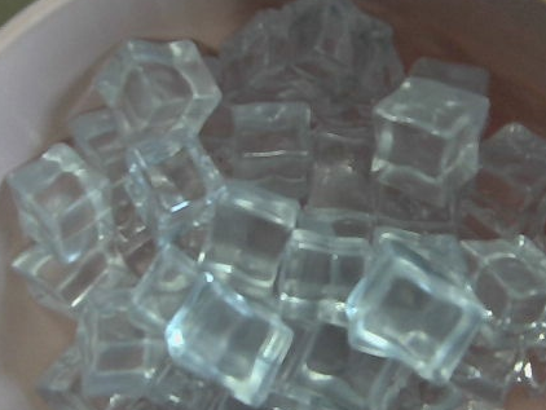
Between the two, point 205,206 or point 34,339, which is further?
point 34,339

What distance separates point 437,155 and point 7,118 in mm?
106

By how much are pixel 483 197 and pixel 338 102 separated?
4.7 centimetres

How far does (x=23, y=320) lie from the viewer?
0.619 ft

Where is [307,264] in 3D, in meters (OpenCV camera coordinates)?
(0.009, 0.016, 0.159)

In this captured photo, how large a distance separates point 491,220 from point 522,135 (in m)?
0.026

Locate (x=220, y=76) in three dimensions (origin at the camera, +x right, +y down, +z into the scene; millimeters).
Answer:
(-15, -36, 166)

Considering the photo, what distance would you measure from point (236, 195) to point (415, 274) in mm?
52

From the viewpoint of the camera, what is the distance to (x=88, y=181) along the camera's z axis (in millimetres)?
170

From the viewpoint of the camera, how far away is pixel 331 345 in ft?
0.540

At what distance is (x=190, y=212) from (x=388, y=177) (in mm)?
54

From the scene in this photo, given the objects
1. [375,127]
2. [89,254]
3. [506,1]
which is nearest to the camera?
[506,1]

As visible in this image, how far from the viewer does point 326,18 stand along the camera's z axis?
5.82 inches

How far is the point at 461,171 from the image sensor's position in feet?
0.503

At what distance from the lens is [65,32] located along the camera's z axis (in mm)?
131

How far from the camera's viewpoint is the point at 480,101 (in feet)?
0.473

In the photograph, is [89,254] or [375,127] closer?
[375,127]

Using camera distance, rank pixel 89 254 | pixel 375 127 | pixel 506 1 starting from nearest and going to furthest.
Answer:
pixel 506 1 → pixel 375 127 → pixel 89 254

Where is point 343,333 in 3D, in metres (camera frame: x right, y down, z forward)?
(0.019, 0.034, 0.163)

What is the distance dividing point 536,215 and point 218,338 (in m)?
0.093

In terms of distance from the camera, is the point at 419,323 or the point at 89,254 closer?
the point at 419,323

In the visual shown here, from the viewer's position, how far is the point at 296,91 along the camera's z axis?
6.29 inches

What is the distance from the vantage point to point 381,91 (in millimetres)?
155
